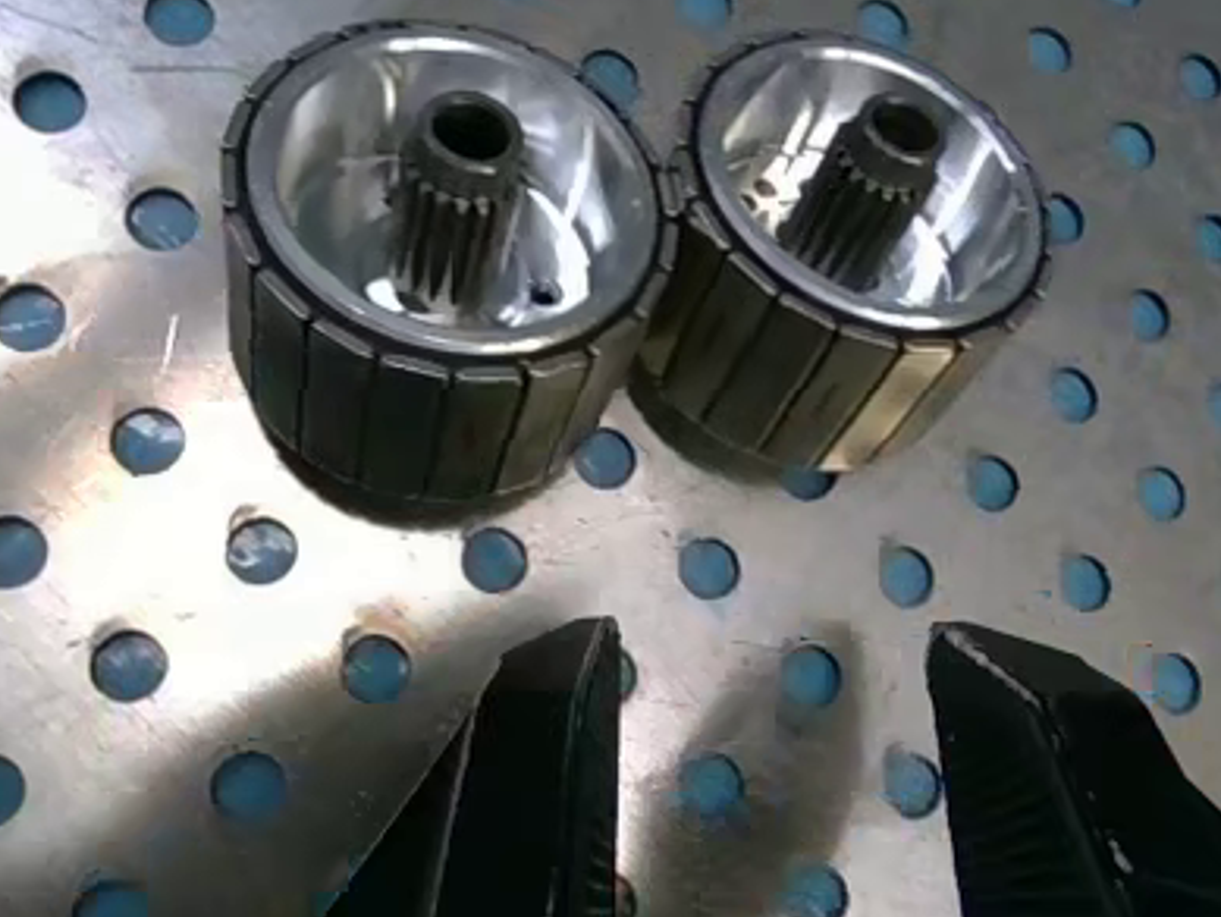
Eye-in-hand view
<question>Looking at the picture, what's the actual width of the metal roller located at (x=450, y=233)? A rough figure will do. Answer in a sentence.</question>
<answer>The estimated width of the metal roller located at (x=450, y=233) is 4 cm.</answer>
